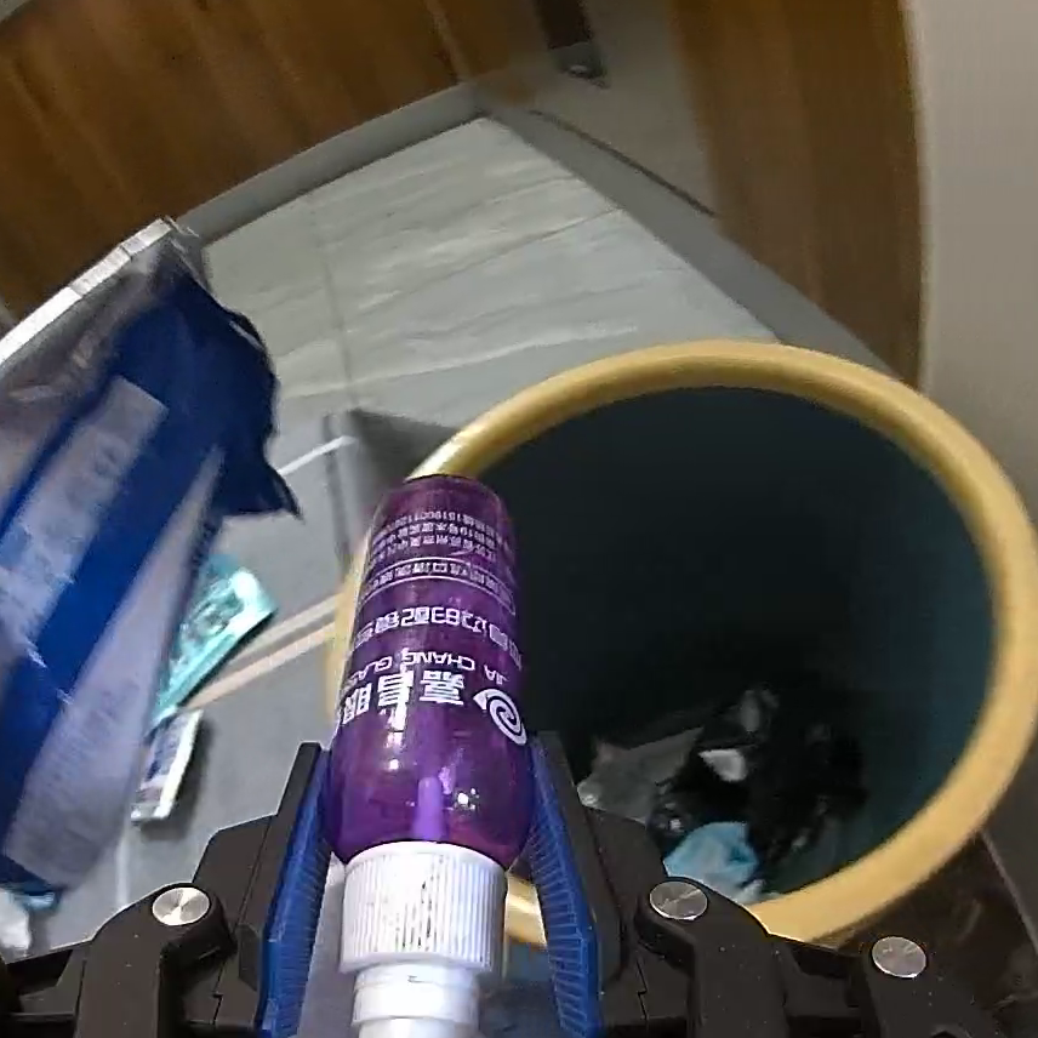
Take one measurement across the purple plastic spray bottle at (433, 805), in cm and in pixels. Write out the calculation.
True size: about 2.9 cm
Opposite edges: (332, 805), (531, 805)
Size in the image = 531 - 332 = 199 px
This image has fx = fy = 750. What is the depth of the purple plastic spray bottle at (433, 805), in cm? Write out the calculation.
Distance = focal length * true size / size in the image = 750 * 2.9 / 199 = 10.9 cm
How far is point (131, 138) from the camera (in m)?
1.349
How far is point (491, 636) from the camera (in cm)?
12.3
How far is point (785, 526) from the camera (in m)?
0.335
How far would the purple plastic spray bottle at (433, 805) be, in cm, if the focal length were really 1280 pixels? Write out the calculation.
Distance = focal length * true size / size in the image = 1280 * 2.9 / 199 = 18.7 cm
